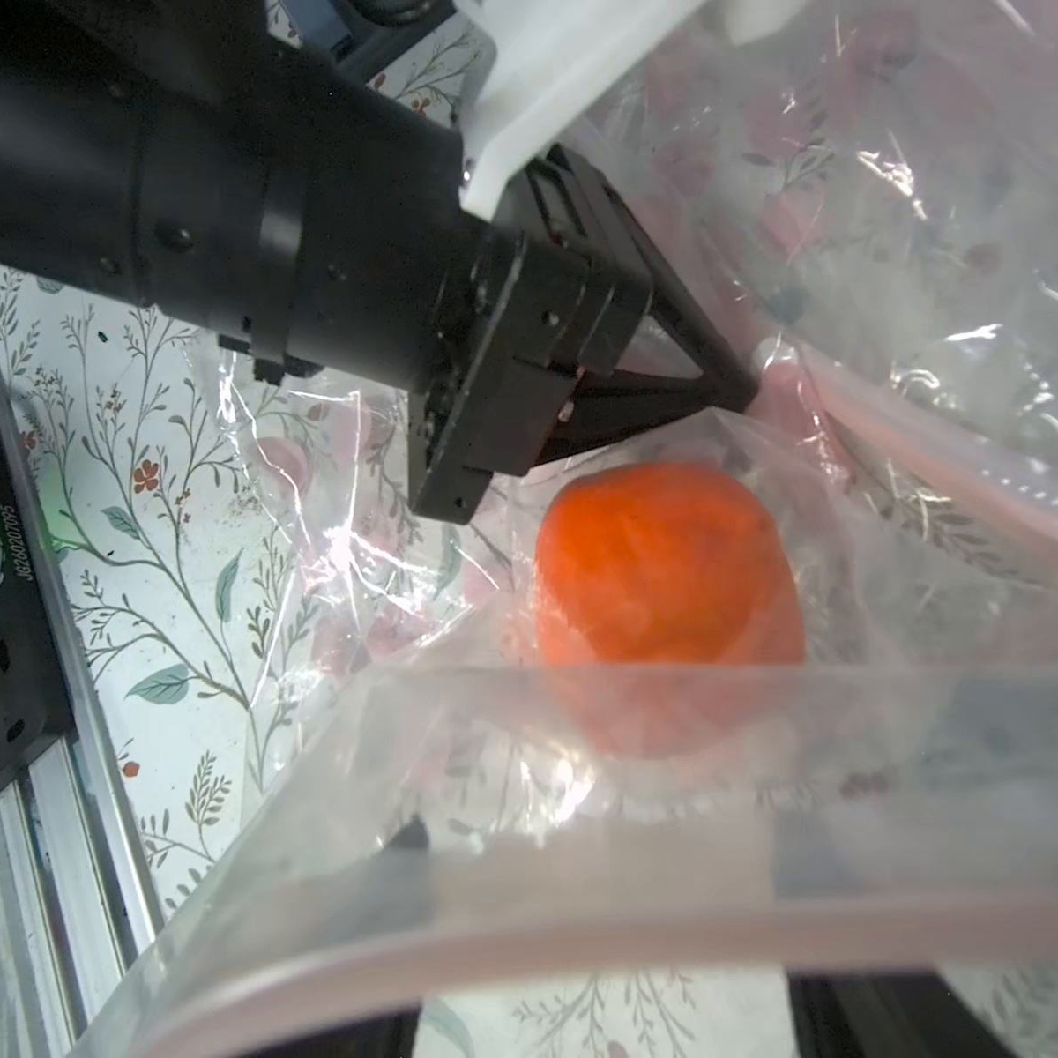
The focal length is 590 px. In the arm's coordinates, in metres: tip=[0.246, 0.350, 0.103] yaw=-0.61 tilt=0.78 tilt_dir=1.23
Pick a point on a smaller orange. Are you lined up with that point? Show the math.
Smaller orange: at (634, 607)
Going straight down, the gripper lands at: (693, 787)
Offset right in the picture: about -0.009 m
Offset up in the picture: about 0.045 m
Picture right, in the arm's axes = (cos(yaw), sin(yaw)) = (cos(-0.61), sin(-0.61)) = (0.820, -0.573)
Picture up, in the arm's axes = (-sin(yaw), cos(yaw)) = (0.573, 0.820)
Move = offset right * picture right + offset up * picture up = -0.009 * (0.820, -0.573) + 0.045 * (0.573, 0.820) = (0.018, 0.042) m
Target = tip + move = (0.246, 0.350) + (0.018, 0.042) = (0.264, 0.392) m
Length of the move = sqrt(0.018^2 + 0.042^2) = 0.046 m
Lined up (within 0.02 m)? 0.046 >= 0.02, so no
